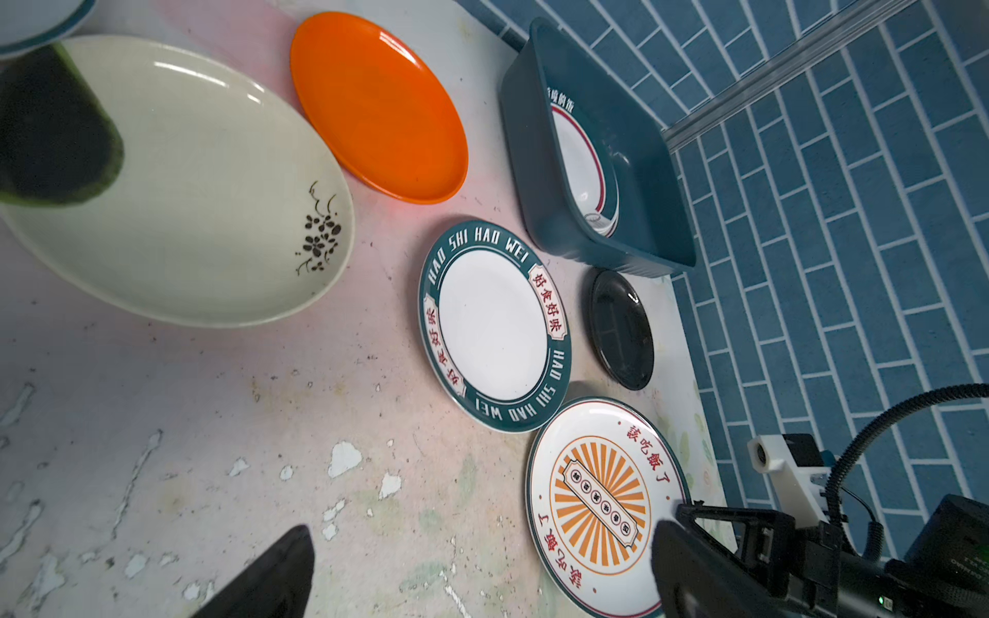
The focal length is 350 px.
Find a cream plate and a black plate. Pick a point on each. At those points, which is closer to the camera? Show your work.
Cream plate: at (201, 228), depth ≈ 19.4 cm
Black plate: at (619, 323), depth ≈ 46.6 cm
Depths: 19.4 < 46.6
Answer: cream plate
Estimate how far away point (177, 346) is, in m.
0.177
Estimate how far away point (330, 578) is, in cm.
19.6
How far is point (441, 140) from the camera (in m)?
0.324
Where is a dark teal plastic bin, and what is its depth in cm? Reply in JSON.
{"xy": [541, 187], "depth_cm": 35.3}
